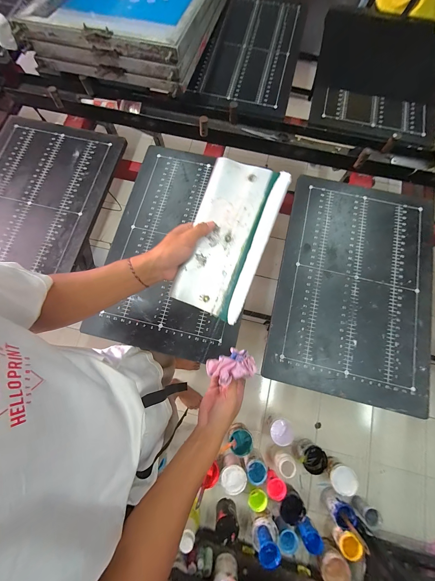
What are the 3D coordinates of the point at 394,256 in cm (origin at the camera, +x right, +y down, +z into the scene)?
(47.7, -9.2, 59.0)

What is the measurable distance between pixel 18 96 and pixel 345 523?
206.4 cm

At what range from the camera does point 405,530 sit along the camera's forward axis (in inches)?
40.94

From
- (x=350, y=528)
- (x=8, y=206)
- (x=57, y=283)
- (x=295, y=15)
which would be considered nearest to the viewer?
(x=57, y=283)

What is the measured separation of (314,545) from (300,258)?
1.31 metres

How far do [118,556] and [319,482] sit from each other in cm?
121.6

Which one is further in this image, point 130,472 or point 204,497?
point 204,497

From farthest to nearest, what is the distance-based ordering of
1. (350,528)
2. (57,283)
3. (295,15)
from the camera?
1. (350,528)
2. (295,15)
3. (57,283)

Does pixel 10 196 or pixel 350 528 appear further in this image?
pixel 350 528

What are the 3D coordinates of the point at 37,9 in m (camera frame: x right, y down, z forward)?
(-0.493, -0.766, 0.600)

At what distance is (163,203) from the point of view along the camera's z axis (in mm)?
638

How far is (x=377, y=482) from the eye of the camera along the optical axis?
1.11 m

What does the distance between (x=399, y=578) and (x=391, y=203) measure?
53.28 inches

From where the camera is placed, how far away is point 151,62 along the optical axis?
590 millimetres

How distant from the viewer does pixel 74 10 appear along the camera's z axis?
26.36 inches

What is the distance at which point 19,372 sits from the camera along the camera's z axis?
20.9 cm

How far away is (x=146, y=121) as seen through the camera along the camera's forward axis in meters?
0.68

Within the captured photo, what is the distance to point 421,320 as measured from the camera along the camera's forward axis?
0.55m

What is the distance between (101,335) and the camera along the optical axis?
0.56m

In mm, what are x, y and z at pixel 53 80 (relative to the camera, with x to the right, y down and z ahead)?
(-530, -679, 710)

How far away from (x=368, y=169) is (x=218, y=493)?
1517 mm

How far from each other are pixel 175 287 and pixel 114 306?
276mm

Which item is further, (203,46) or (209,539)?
(209,539)
